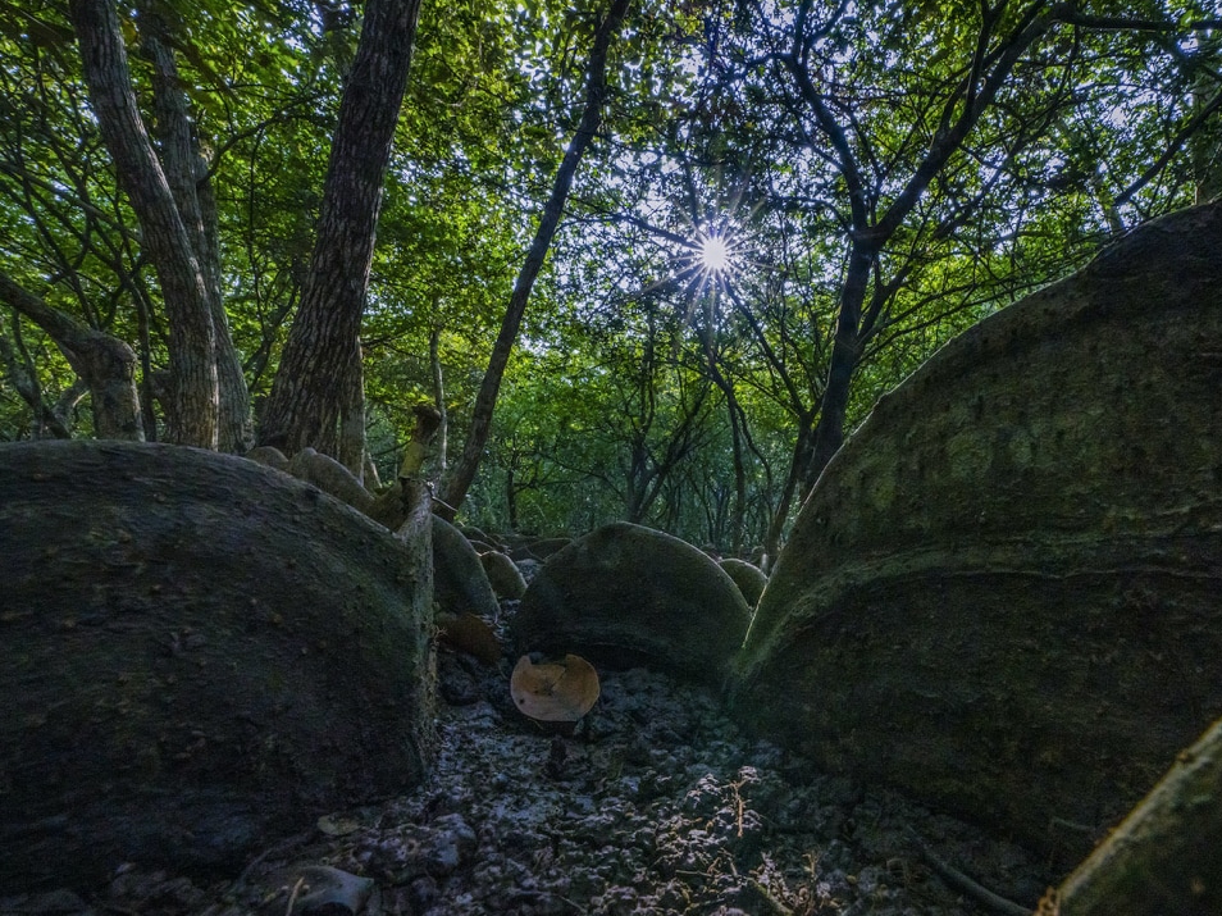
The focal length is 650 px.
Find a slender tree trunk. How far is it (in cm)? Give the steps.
Position in the image: (842, 361)
Edges: (808, 492), (863, 249)
Apparent span = sqrt((863 - 808)^2 + (492 - 249)^2) = 249 px
Physical span ≈ 120.0 cm
Distance = focal length * physical span / apparent span = 650 * 120.0 / 249 = 313.3 cm
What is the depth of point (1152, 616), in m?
1.238
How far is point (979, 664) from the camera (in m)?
1.404
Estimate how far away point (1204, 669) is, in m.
1.189
